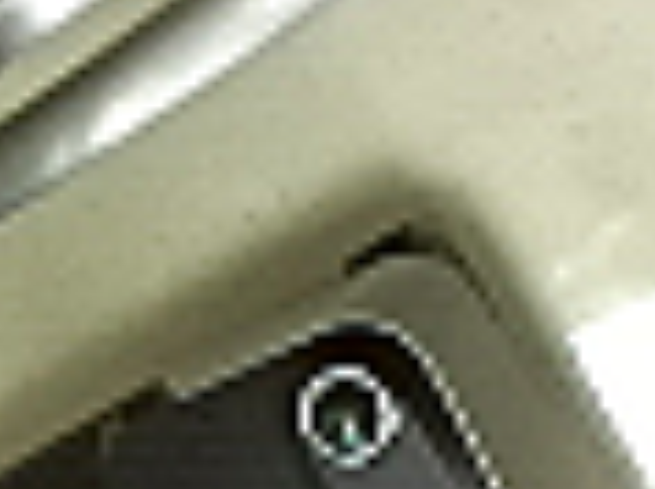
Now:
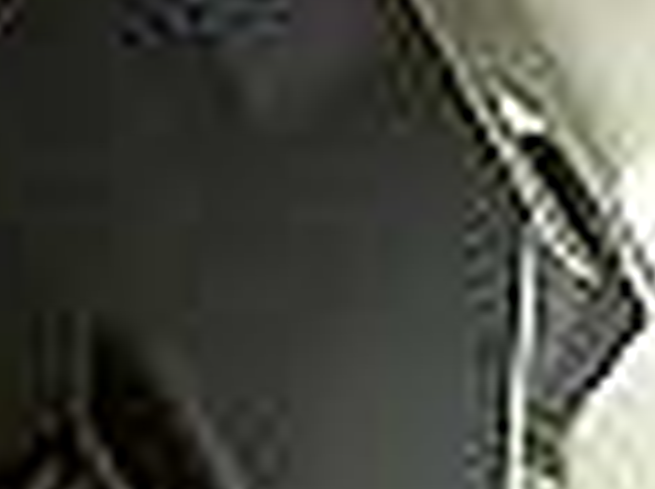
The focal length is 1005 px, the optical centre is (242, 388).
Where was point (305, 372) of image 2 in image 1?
out of view
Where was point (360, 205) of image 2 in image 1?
out of view
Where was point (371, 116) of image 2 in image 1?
out of view
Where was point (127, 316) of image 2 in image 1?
out of view
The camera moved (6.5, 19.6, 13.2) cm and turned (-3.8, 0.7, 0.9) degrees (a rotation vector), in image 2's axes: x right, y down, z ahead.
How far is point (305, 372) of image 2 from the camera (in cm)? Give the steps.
Match in image 1: out of view, so can't triangulate
Estimated depth ≈ 47.5 cm
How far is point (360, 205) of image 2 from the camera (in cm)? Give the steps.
Match in image 1: out of view, so can't triangulate
Estimated depth ≈ 45.5 cm
